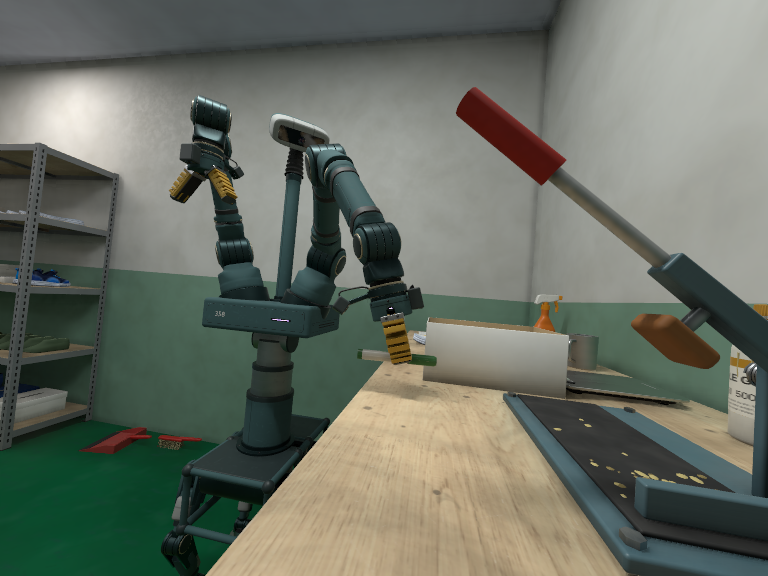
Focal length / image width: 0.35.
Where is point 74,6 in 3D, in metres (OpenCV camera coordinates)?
(-1.926, -1.752, 1.835)

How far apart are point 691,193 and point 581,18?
1179mm

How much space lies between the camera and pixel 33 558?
107.8 cm

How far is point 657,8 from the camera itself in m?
0.808

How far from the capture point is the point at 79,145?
2263 millimetres

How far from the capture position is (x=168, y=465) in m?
1.682

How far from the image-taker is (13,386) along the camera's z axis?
1712mm

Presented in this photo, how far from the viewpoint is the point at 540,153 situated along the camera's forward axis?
0.263m

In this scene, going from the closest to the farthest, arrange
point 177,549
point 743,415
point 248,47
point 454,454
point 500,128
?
point 500,128 → point 454,454 → point 743,415 → point 177,549 → point 248,47

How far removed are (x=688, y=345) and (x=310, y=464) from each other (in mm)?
330

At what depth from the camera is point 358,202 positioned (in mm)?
535

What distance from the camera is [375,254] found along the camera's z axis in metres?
0.486

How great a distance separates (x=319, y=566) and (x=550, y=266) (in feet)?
5.025

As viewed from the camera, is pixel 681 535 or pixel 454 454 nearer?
pixel 681 535

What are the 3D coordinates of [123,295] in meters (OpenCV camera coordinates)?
(-1.883, 0.054, 2.132)

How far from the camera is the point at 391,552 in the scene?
0.183 m

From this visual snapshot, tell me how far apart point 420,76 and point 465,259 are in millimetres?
1183

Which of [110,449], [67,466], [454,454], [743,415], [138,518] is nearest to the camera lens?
[454,454]

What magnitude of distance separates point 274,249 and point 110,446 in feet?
4.942

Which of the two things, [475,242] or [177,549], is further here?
[475,242]

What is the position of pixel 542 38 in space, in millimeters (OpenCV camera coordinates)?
(929, -1463, 1729)

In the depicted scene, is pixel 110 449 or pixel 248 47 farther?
pixel 248 47

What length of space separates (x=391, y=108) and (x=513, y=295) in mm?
1377
